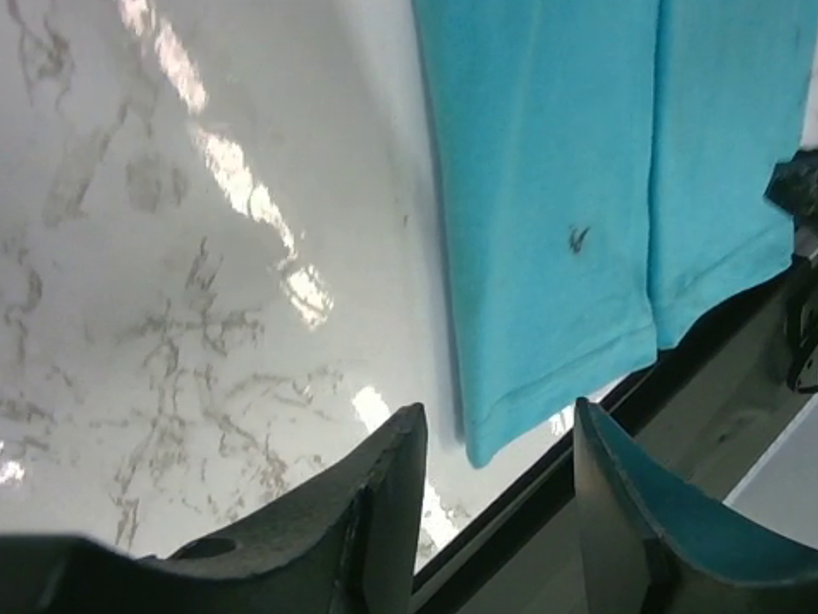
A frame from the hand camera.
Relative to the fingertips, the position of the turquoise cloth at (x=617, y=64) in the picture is higher.
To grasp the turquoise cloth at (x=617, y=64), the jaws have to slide right.
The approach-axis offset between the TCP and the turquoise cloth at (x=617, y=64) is 5 inches.
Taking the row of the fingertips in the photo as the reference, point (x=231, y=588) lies below it.
